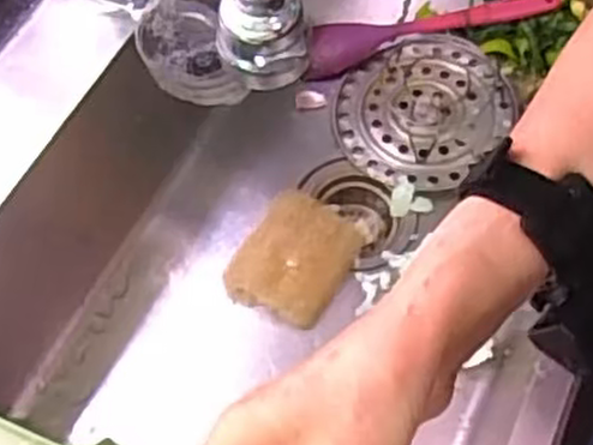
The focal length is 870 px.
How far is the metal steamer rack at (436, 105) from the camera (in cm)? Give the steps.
Edges: (332, 113), (518, 113)
True size ≈ 17.6 cm
Size in pixels = 518 − 332 = 186 px
Depth = focal length × true size ÷ size in pixels = 870 × 17.6 ÷ 186 = 82.3 cm
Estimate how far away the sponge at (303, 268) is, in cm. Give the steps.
Edges: (329, 205), (262, 313)
True size ≈ 10.8 cm
Size in pixels = √((329 − 262)² + (313 − 205)²) = 127 px
Depth = focal length × true size ÷ size in pixels = 870 × 10.8 ÷ 127 = 74.0 cm
